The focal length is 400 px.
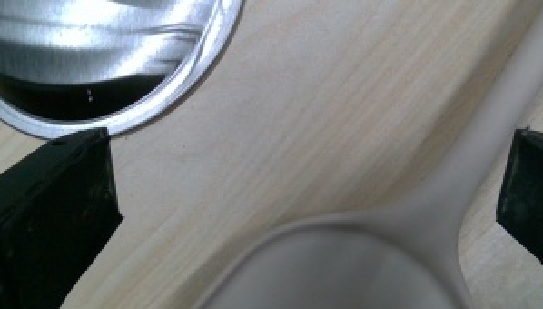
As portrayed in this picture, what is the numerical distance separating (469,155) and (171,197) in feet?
0.365

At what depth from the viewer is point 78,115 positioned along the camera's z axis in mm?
165

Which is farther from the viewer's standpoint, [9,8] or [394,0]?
[9,8]

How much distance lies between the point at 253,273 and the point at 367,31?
9.9 cm

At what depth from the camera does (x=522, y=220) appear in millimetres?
85

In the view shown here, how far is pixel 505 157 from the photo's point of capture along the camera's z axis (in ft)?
0.435

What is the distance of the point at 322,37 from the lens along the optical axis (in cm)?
14.8

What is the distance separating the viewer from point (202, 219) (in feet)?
0.504

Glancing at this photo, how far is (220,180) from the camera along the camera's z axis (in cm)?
15.3

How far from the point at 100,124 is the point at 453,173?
0.137m

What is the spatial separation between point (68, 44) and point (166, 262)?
0.330ft

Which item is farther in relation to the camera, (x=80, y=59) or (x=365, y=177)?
(x=80, y=59)

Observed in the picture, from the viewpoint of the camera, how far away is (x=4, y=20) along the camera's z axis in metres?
0.175

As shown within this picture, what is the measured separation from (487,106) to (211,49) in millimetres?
104

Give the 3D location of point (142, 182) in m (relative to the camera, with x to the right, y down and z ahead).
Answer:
(-0.052, 0.011, 0.160)

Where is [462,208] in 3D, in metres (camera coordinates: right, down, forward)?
(0.065, 0.018, 0.134)

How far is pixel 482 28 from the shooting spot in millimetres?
136

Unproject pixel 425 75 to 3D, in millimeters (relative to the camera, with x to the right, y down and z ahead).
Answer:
(56, -28, 139)

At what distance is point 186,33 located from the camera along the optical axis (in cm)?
15.7

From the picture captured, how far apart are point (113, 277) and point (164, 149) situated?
0.180ft

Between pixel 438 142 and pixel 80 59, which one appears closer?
pixel 438 142
